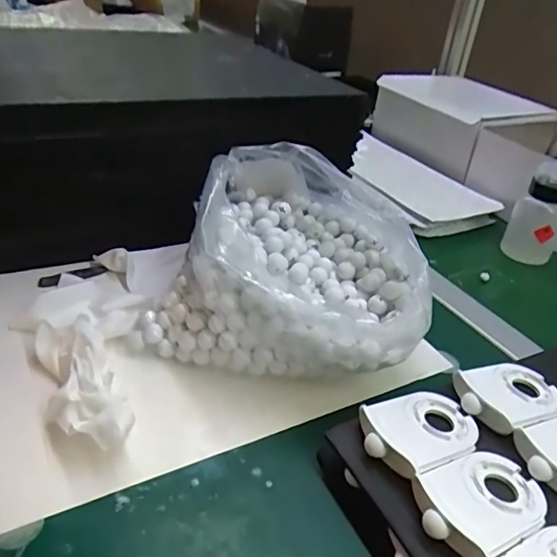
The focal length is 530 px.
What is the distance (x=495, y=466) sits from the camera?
1.144 feet

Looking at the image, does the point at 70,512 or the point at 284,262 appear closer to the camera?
the point at 70,512

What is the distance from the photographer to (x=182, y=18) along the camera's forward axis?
2.006 m

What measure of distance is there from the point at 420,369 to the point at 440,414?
84 mm

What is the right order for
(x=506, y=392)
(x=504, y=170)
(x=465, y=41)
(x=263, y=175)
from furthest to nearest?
1. (x=465, y=41)
2. (x=504, y=170)
3. (x=263, y=175)
4. (x=506, y=392)

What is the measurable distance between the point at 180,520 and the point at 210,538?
23mm

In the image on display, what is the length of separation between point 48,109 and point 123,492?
0.321 metres

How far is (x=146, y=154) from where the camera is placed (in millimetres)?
527

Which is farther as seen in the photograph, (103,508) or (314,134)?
(314,134)

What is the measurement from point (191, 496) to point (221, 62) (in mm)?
691

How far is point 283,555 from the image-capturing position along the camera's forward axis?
0.321m

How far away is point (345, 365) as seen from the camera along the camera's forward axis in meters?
0.405

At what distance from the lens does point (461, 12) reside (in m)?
1.110

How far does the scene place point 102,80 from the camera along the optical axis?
576mm

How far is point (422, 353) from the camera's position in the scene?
0.471 m

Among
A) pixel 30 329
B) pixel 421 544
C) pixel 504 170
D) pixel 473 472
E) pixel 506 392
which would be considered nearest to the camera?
pixel 421 544

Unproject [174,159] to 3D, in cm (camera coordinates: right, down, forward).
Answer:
(-10.8, -12.3, 54.7)

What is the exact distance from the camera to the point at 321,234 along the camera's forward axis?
1.708ft

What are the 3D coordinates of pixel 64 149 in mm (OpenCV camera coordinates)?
(-191, -116, 473)

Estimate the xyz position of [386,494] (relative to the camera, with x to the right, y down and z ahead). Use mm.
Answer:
(66, 132, 323)

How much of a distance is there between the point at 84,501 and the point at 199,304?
16.5 centimetres

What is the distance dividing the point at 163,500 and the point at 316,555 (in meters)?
0.102

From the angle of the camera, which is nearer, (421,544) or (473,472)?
(421,544)
